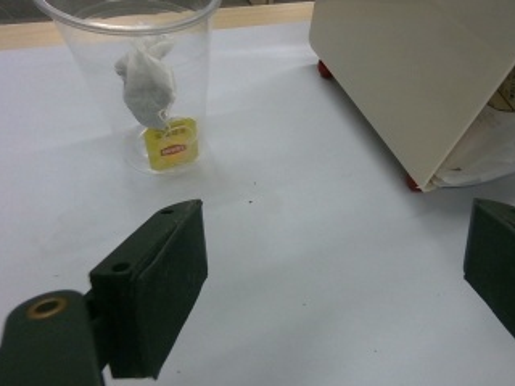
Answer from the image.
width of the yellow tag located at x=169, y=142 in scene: 2.6 centimeters.
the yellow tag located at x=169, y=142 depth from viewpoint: 19.0 centimeters.
